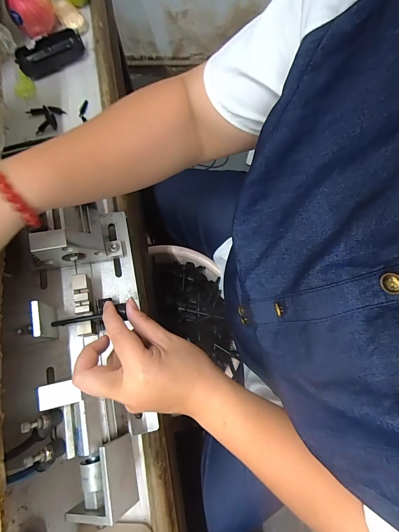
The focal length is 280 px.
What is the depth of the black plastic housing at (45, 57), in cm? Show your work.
Edge pixels: (19, 68), (82, 41)
Actual size ≈ 11.9 cm
Size in the image = √((82 − 19)² + (68 − 41)²) = 69 px
Depth = focal length × actual size / size in the image = 280 × 11.9 / 69 = 48.3 cm
